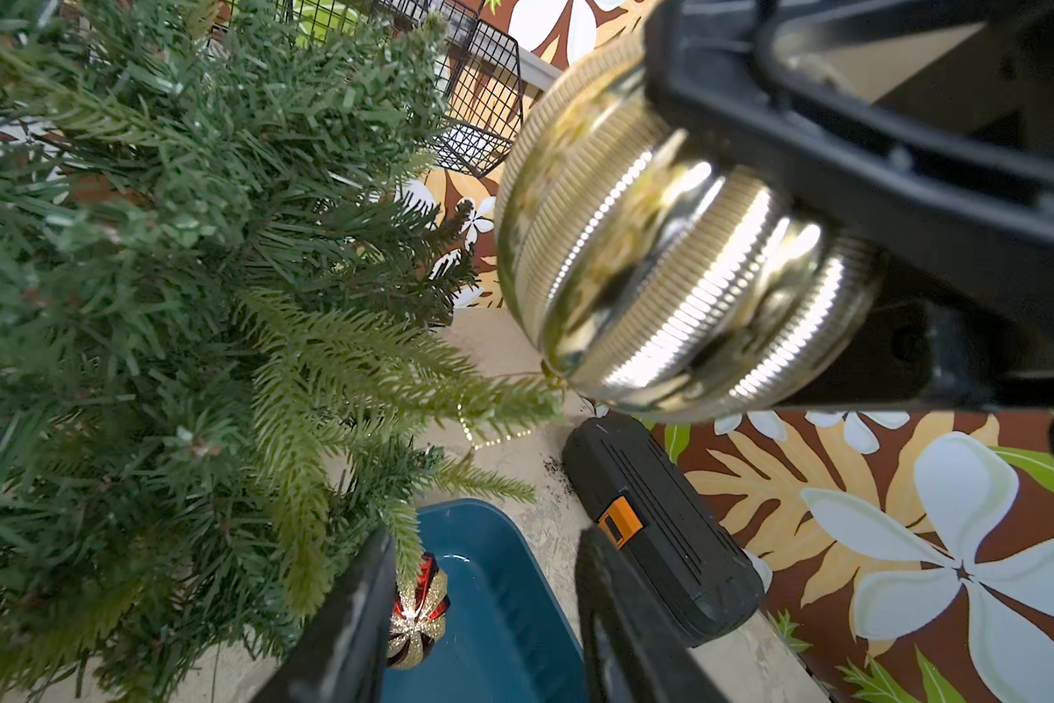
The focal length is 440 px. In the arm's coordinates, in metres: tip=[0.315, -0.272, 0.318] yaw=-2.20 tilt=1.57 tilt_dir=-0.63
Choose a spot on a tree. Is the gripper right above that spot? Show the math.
Tree: pixel (49, 441)
Spot straight below the gripper: (487, 553)
Gap right in the picture ≈ -0.114 m
Gap up in the picture ≈ 0.036 m
Picture right, in the arm's axes = (cos(yaw), sin(yaw)) = (cos(-2.20), sin(-2.20)) = (-0.589, -0.808)
Picture up, in the arm's axes = (-sin(yaw), cos(yaw)) = (0.808, -0.589)
Move = gap right * picture right + gap up * picture up = -0.114 * (-0.589, -0.808) + 0.036 * (0.808, -0.589) = (0.096, 0.071) m
Goal = tip + move = (0.315, -0.272) + (0.096, 0.071) = (0.411, -0.201) m
Length of the move = sqrt(0.096^2 + 0.071^2) = 0.119 m
Lined up (within 0.02 m)? 0.119 >= 0.02, so no
